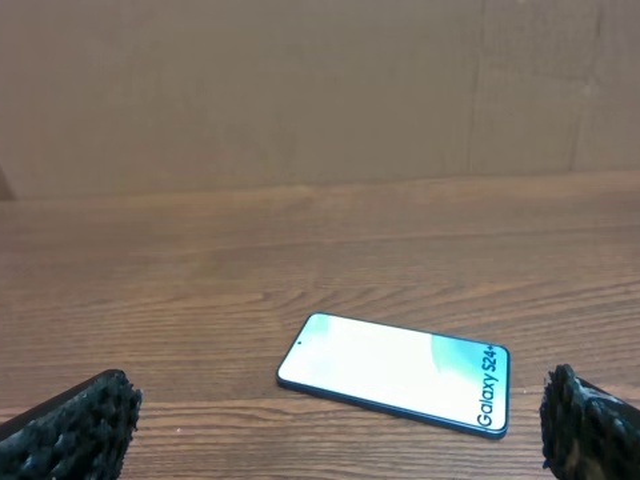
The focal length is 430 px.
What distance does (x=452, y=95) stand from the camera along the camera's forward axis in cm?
55.4

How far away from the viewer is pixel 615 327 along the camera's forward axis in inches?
12.86

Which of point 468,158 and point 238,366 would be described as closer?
point 238,366

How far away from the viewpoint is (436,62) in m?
0.536

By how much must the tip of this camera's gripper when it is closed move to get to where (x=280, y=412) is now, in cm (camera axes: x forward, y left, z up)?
(19.7, 3.1, -8.2)

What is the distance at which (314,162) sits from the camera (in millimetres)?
608

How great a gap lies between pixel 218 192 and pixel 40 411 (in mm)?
564

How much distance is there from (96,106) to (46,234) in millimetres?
178

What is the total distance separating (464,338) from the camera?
333 mm

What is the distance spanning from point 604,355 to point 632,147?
16.13 inches

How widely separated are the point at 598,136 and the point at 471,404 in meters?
0.479

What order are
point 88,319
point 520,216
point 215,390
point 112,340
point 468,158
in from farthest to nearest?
point 468,158
point 520,216
point 88,319
point 112,340
point 215,390

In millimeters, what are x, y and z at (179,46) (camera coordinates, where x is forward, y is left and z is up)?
(545, 173, 240)

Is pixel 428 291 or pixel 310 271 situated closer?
pixel 428 291

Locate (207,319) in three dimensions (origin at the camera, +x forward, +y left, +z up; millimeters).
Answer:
(385, 98, -69)

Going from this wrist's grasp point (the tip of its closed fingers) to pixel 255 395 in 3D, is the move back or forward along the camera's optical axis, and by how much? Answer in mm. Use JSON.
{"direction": "forward", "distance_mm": 211}

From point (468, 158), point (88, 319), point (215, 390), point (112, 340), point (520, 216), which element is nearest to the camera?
point (215, 390)

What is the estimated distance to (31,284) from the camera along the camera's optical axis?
0.462 meters

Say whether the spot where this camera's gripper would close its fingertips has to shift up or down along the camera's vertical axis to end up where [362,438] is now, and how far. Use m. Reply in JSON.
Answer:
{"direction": "down", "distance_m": 0.090}

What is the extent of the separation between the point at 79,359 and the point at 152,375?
71mm

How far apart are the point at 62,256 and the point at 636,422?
55.7 centimetres

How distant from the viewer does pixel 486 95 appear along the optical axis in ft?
1.808

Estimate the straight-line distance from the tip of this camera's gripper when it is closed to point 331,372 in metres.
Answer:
0.219

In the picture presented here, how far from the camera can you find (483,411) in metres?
0.267

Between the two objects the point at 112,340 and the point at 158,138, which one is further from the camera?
the point at 158,138

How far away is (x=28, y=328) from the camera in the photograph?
0.398 m

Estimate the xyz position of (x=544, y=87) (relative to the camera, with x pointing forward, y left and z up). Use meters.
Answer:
(0.542, -0.291, 0.198)
